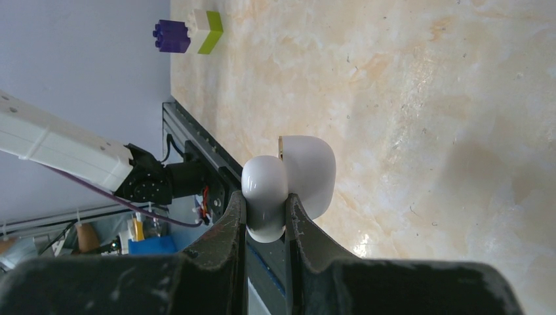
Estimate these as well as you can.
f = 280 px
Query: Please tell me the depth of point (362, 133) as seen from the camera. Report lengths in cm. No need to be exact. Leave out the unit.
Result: 23
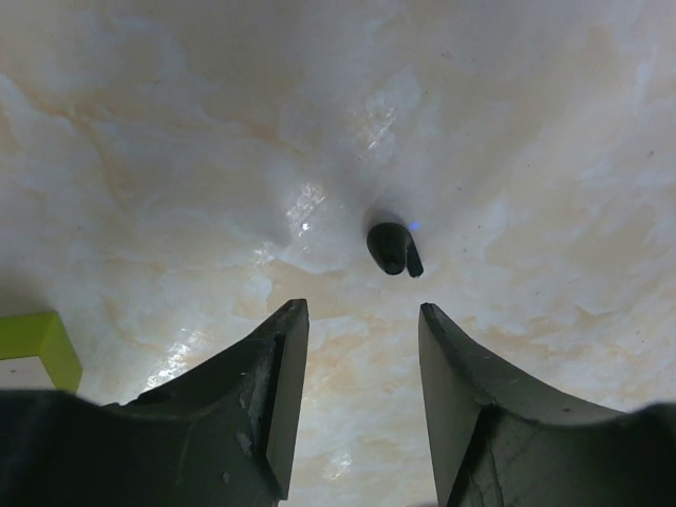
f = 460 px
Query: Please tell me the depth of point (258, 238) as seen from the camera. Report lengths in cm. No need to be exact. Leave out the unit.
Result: 16
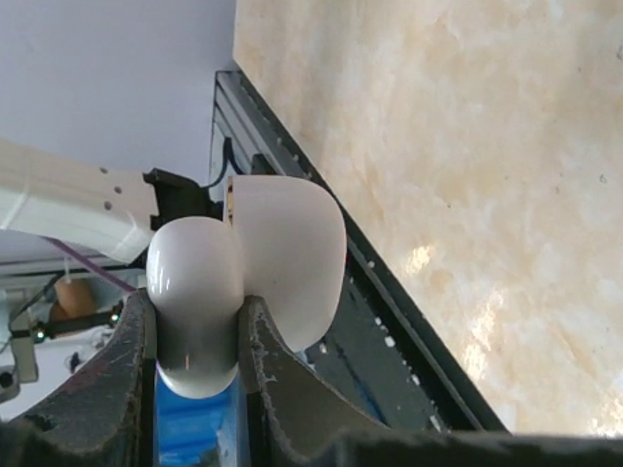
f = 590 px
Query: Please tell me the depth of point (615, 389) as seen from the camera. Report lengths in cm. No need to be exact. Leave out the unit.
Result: 25
